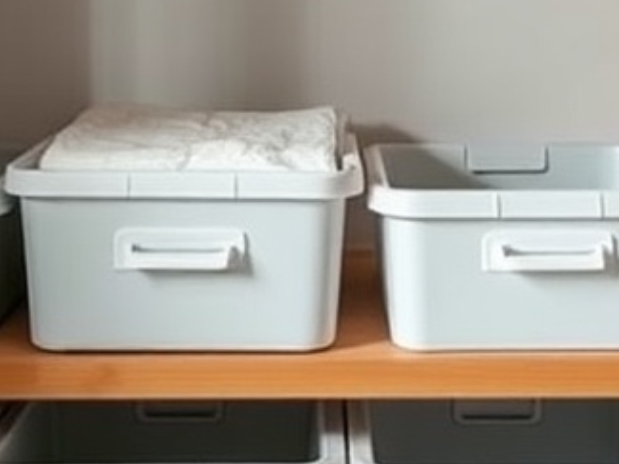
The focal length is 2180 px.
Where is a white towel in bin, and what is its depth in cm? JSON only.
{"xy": [195, 140], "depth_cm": 213.7}
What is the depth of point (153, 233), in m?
2.020
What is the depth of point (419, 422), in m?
2.351
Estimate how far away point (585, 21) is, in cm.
249.1
